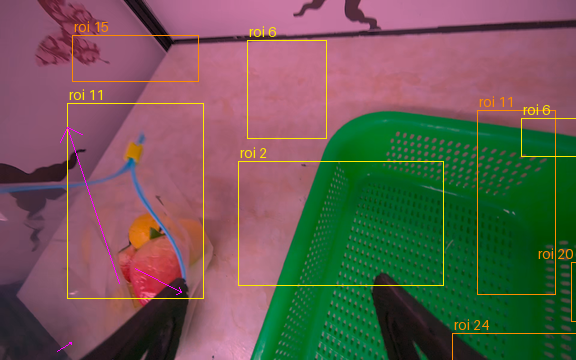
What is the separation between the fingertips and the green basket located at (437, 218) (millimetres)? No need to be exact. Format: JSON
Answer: {"answer_mm": 262}
